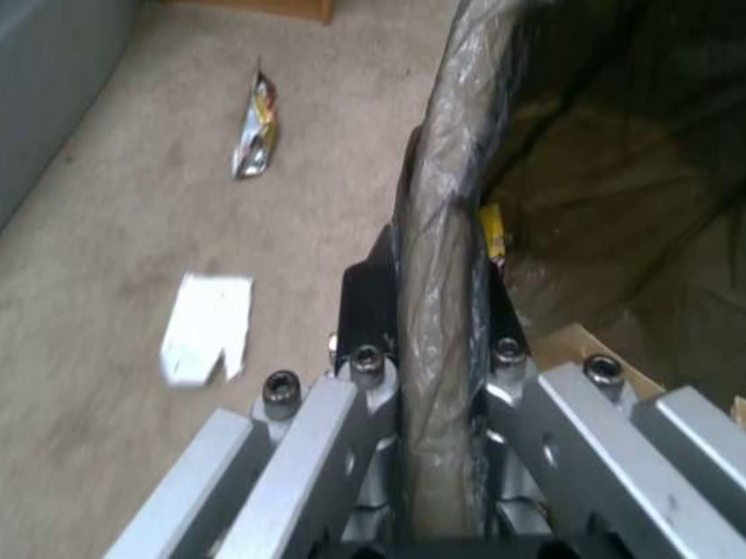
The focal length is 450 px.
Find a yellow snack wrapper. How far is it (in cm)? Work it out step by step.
Pixel: (255, 132)
Endpoints: (244, 119), (278, 129)
Apparent span = √((278 - 244)² + (129 - 119)²) = 35 px
Physical span ≈ 6.1 cm
Distance from the camera = focal length · physical span / apparent span = 450 · 6.1 / 35 = 78.4 cm
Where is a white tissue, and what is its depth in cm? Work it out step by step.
Pixel: (207, 339)
Endpoints: (166, 327), (247, 334)
Apparent span = √((247 - 166)² + (334 - 327)²) = 81 px
Physical span ≈ 10.4 cm
Distance from the camera = focal length · physical span / apparent span = 450 · 10.4 / 81 = 57.8 cm
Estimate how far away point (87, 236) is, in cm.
63.9
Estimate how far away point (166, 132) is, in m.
0.783
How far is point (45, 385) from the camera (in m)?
0.514
